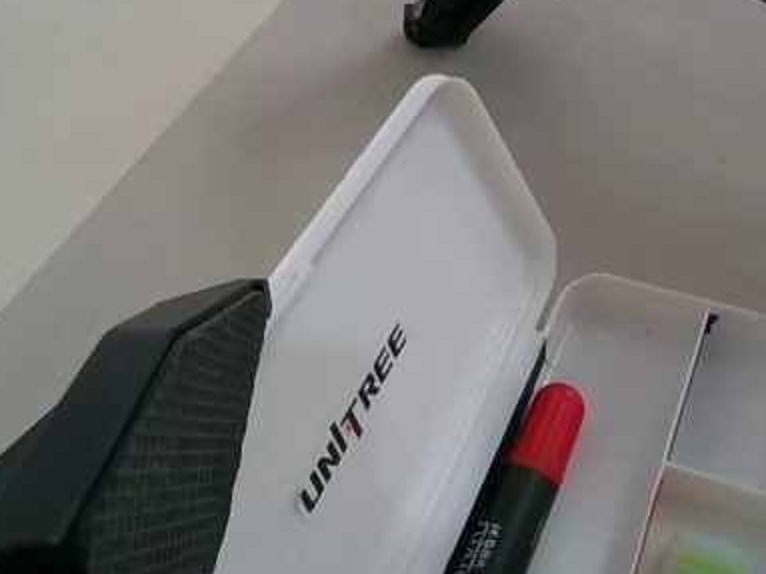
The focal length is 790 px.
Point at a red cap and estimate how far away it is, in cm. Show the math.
Location: (551, 425)
Edges: (524, 418), (575, 440)
Span in the image = sqrt((575 - 524)^2 + (440 - 418)^2) = 56 px
Physical span ≈ 1.7 cm
Distance from the camera = focal length * physical span / span in the image = 790 * 1.7 / 56 = 24.0 cm
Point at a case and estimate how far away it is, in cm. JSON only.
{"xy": [409, 335], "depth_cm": 19.6}
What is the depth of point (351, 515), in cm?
17.9
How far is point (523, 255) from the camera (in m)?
0.24
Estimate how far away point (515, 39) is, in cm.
39.4
